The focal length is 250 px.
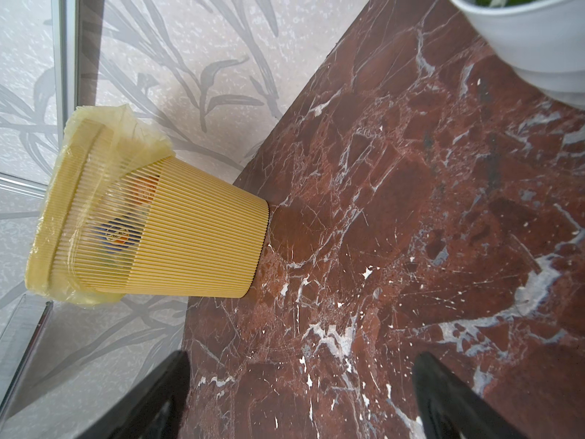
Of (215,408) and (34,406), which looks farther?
(34,406)

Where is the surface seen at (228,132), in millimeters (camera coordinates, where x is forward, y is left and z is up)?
(632, 162, 206)

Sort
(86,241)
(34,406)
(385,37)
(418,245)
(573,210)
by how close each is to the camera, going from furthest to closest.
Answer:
(34,406), (385,37), (86,241), (418,245), (573,210)

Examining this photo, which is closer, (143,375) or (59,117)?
(59,117)

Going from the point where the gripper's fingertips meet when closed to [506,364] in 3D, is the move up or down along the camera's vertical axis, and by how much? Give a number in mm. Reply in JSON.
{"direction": "down", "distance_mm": 37}

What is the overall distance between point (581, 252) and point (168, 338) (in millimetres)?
937

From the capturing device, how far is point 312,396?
28.1cm

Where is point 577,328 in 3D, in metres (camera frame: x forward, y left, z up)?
(0.136, -0.162, -0.058)

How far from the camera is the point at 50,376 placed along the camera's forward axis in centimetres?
62.5

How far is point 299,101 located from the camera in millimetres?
508

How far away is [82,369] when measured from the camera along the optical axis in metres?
0.662

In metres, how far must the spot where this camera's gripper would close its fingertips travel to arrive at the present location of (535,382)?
0.159

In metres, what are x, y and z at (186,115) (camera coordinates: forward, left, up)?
(0.589, 0.250, 0.228)

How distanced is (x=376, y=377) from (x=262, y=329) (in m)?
0.220

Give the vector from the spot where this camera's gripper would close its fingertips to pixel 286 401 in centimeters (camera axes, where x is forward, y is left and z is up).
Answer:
(21.8, 0.8, -16.6)

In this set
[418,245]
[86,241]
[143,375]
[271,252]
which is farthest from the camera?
[143,375]

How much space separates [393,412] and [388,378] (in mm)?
23

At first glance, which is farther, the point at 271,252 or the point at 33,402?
the point at 33,402

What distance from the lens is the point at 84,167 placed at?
0.313 m

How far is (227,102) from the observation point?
566 mm

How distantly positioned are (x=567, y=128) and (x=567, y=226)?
6.4cm

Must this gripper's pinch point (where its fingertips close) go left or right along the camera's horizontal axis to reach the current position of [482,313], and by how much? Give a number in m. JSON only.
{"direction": "right", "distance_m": 0.135}

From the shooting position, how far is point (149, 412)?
0.231 feet

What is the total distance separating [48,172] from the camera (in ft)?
2.350

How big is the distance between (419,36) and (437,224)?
0.221m

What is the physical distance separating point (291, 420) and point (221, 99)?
56.9 centimetres

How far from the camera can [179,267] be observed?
0.389 meters
